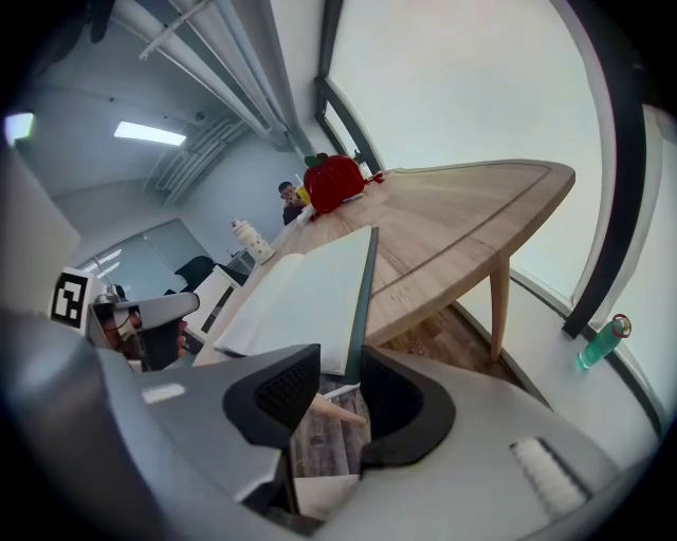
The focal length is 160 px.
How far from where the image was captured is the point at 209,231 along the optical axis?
304.9 cm

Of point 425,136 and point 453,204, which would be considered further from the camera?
point 425,136

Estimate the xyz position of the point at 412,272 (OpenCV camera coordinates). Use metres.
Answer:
(0.063, 0.004, 0.133)

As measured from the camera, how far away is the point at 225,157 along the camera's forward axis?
2.52 metres

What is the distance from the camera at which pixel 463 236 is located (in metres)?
0.13

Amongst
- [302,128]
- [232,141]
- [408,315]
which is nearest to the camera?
[408,315]

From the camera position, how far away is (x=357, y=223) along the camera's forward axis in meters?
0.31

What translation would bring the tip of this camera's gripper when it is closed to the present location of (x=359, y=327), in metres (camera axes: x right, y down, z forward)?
(0.021, -0.007, 0.009)

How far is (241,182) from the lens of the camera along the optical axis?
280.4 centimetres

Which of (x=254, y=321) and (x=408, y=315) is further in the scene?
(x=254, y=321)

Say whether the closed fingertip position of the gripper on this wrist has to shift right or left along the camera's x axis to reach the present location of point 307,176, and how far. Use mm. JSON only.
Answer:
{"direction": "left", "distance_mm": 110}

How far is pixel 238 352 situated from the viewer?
164mm

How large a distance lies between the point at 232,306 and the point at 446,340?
0.89 meters

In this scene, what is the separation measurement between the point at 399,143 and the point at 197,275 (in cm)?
168.6

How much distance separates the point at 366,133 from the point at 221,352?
173.1cm

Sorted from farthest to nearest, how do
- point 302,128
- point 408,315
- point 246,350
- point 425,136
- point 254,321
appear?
point 302,128 > point 425,136 > point 254,321 > point 246,350 > point 408,315

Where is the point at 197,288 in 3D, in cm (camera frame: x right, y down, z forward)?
(-54.8, 8.4, 48.2)

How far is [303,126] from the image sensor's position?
1.81 m

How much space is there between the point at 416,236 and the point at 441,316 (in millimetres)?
807

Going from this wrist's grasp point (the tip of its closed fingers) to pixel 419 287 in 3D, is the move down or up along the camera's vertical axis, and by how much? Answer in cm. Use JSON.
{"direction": "up", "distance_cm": 3.7}

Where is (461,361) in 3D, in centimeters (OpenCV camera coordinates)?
(53.0, 41.7, 53.6)

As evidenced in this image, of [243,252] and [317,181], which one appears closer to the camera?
[317,181]

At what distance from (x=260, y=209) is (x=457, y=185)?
3.66 m

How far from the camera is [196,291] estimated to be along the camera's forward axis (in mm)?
470

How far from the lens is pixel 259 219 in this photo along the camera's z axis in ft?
10.49

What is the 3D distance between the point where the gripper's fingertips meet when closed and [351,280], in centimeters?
6.8

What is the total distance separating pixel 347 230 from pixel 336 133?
2.33 metres
